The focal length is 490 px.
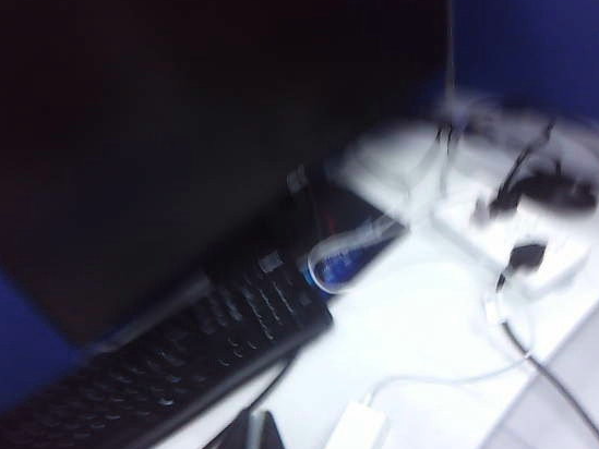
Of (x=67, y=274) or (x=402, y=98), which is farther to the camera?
(x=402, y=98)

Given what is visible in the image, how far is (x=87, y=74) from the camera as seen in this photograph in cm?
39.2

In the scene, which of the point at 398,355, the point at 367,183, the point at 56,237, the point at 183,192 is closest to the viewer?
the point at 56,237

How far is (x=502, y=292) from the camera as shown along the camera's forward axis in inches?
23.73

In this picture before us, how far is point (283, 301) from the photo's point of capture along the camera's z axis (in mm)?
626

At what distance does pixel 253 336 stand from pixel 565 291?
373mm

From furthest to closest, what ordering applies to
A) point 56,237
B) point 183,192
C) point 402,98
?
point 402,98
point 183,192
point 56,237

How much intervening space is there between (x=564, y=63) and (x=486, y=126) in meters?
0.16

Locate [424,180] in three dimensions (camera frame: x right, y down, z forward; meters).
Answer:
(0.198, -0.070, 0.780)

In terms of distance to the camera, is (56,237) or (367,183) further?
(367,183)

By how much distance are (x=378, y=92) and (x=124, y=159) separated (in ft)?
1.14

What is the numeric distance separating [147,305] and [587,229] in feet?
1.96

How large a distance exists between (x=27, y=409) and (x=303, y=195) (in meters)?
0.43

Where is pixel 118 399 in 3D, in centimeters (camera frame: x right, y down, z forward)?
(-21.3, 20.6, 58.9)

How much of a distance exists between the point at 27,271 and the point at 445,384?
42.8 cm

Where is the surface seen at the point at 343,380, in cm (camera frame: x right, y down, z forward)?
(5.0, 17.9, 56.8)

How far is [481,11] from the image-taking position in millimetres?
873

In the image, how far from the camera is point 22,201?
406 mm

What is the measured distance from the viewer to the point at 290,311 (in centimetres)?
61.3

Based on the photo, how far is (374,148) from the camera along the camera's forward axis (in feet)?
2.86

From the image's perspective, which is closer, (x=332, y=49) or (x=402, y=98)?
(x=332, y=49)

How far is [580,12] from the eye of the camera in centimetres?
76.2

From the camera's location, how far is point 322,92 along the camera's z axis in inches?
22.64
